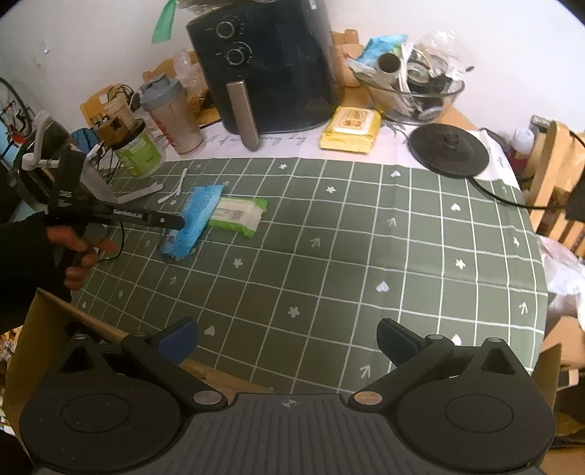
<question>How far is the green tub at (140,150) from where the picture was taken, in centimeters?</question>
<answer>50.8</answer>
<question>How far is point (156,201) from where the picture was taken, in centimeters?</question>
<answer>49.8</answer>
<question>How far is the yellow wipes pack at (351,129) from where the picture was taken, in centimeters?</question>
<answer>42.1</answer>
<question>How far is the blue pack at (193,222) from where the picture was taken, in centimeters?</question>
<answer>39.1</answer>
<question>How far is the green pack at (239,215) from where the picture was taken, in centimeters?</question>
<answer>39.3</answer>
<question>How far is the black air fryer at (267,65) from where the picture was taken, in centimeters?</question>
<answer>38.2</answer>
